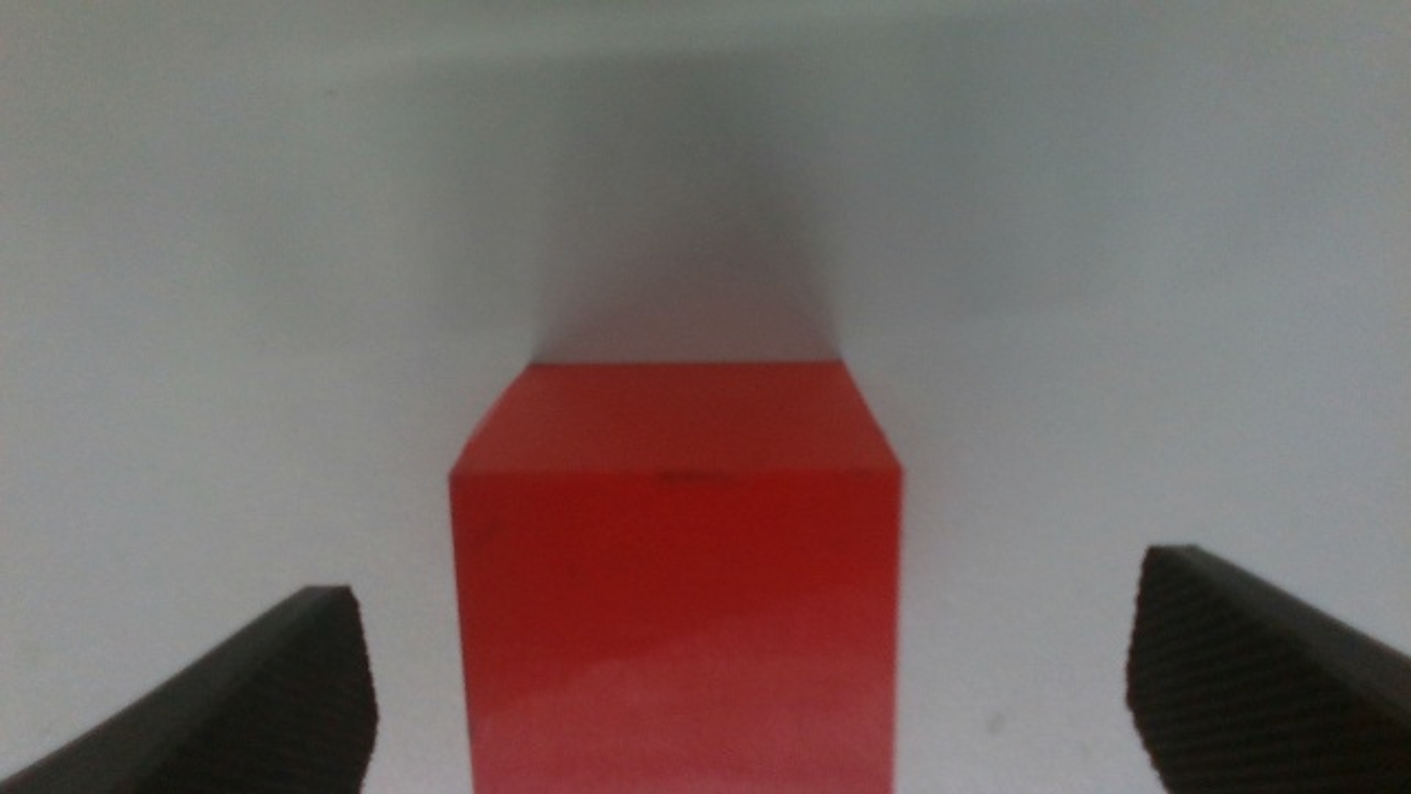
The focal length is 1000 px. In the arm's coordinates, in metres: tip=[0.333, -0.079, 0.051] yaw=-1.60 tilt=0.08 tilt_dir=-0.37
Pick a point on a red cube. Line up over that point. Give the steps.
Red cube: at (677, 488)
Going straight down, the gripper lands at: (738, 657)
Gap right in the image ~ -0.007 m
Gap up in the image ~ 0.022 m
Image right, in the arm's axes = (cos(yaw), sin(yaw)) = (cos(-1.60), sin(-1.60)) = (-0.029, -1.000)
Image up, in the arm's axes = (-sin(yaw), cos(yaw)) = (1.000, -0.029)
Move = gap right * image right + gap up * image up = -0.007 * (-0.029, -1.000) + 0.022 * (1.000, -0.029) = (0.022, 0.006) m
New position = tip + move = (0.333, -0.079) + (0.022, 0.006) = (0.355, -0.073) m
Length of the move = sqrt(0.022**2 + 0.006**2) = 0.023 m
Lined up to begin with (within 0.02 m)? 0.023 >= 0.02, so no
